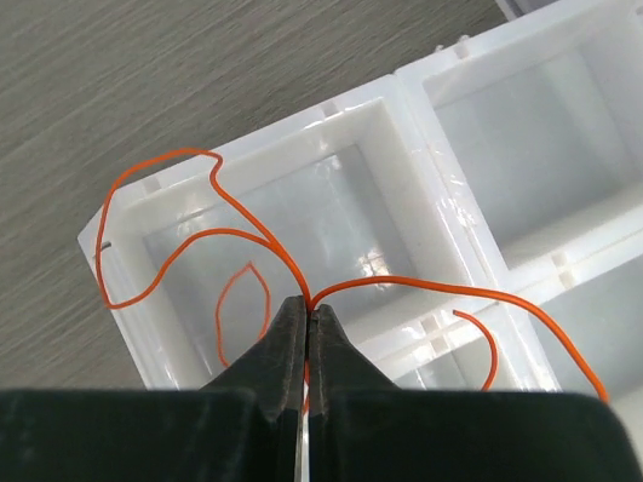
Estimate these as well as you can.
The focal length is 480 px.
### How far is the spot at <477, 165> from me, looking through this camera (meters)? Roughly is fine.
0.31 meters

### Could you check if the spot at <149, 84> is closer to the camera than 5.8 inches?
no

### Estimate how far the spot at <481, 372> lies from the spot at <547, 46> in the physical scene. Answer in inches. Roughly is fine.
7 inches

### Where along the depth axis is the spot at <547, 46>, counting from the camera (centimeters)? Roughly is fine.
27 centimeters

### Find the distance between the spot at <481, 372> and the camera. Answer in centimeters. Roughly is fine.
25 centimeters

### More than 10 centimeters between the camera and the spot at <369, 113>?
yes

